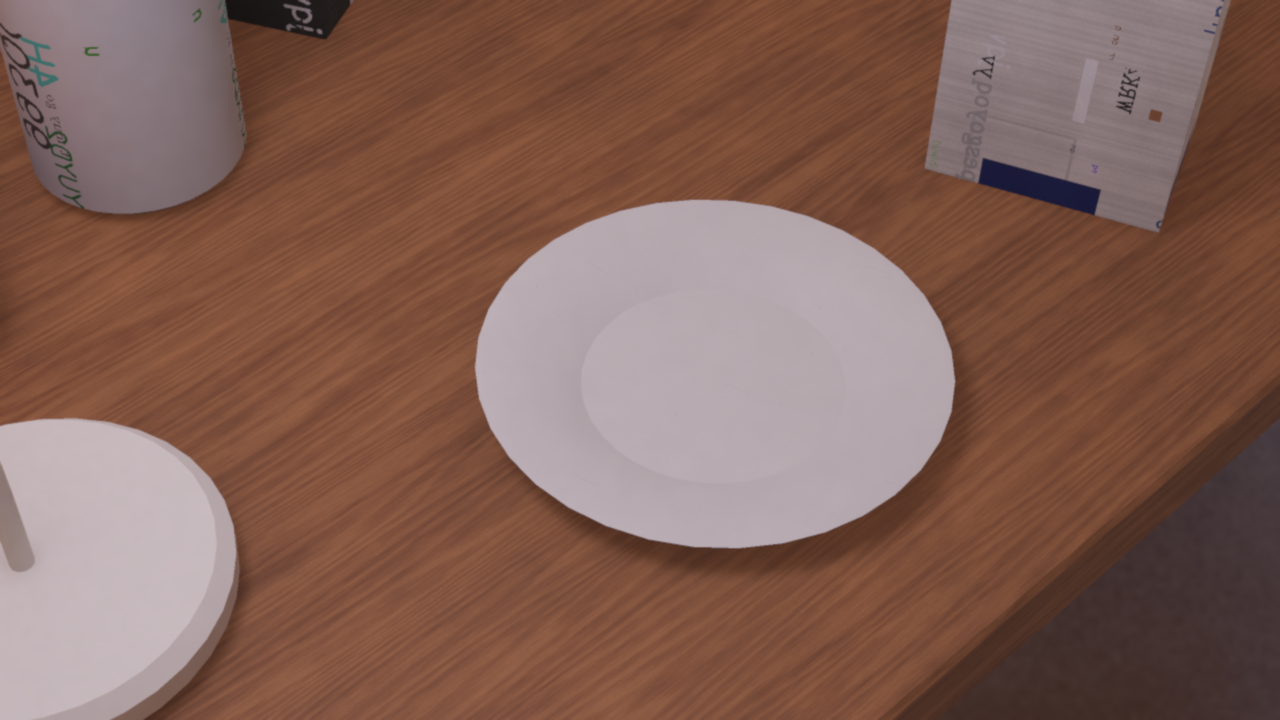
Range to the plate at <715, 373>?
Answer:
64.9 cm.
Depth of pixel <601, 504> from the viewer?
Answer:
59.8 cm.
Give me the range from the camera to pixel <1250, 516>.
Answer:
173.7 cm.
